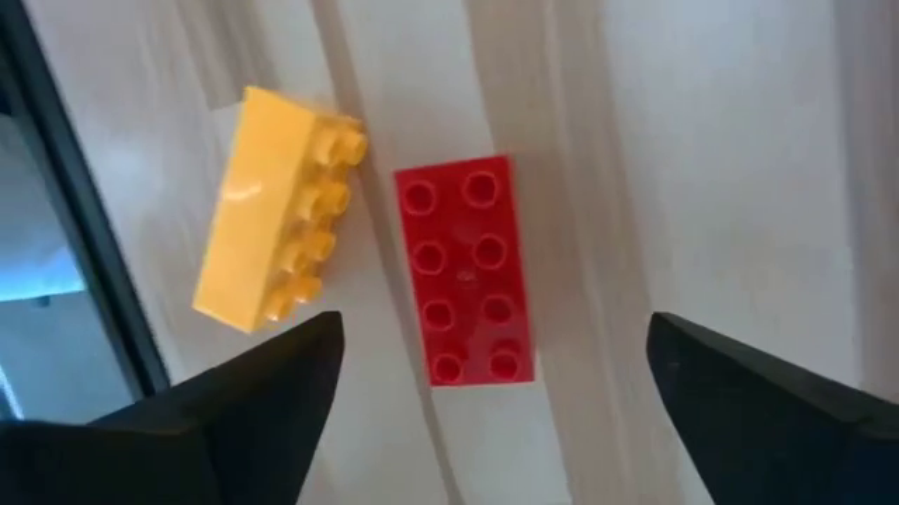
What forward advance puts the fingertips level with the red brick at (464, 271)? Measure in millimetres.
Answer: 13 millimetres
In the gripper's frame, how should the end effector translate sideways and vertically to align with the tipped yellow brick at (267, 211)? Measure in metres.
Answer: Left by 0.057 metres, up by 0.027 metres
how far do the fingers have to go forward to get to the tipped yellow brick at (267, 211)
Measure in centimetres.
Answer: 1.2 centimetres
